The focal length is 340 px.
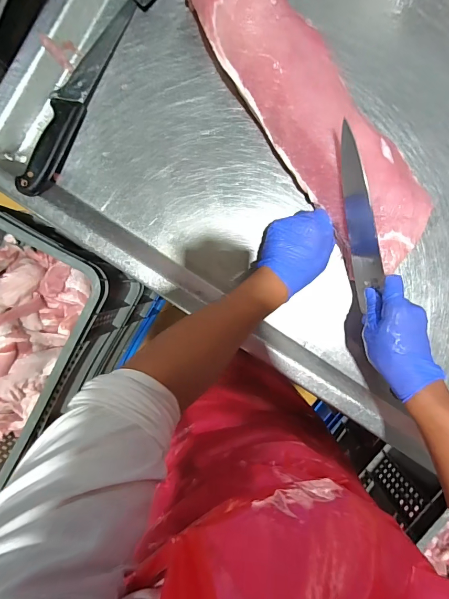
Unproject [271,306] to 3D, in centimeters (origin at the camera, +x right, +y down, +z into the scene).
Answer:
(5.8, 0.9, 41.6)

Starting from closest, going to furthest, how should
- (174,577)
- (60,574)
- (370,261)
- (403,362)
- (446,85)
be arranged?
1. (174,577)
2. (60,574)
3. (403,362)
4. (370,261)
5. (446,85)

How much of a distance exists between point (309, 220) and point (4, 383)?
637 millimetres

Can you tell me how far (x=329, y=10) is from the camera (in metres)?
0.475

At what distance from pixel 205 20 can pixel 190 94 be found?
0.271 ft

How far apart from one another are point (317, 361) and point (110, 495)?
35.5 centimetres

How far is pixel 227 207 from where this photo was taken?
500 mm

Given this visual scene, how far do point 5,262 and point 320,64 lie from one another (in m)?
0.727

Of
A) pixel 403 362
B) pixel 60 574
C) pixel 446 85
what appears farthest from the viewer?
pixel 446 85

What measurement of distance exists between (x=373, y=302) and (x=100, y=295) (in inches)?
17.52

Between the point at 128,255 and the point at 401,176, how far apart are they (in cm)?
38.0

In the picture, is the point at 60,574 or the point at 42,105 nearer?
the point at 60,574

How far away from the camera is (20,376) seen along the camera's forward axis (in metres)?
0.685

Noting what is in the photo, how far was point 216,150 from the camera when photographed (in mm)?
494

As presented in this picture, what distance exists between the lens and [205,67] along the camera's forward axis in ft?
1.600

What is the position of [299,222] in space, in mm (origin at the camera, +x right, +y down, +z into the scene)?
(98, -98, 444)

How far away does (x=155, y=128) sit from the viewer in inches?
19.31

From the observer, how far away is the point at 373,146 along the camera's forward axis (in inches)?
17.35

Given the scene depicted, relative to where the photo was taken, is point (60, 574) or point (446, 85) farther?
point (446, 85)

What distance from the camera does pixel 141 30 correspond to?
47.9 cm

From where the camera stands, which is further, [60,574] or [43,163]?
[43,163]

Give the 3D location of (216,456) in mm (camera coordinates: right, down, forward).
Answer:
(-9, 194, 417)

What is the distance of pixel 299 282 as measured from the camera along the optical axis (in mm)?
428
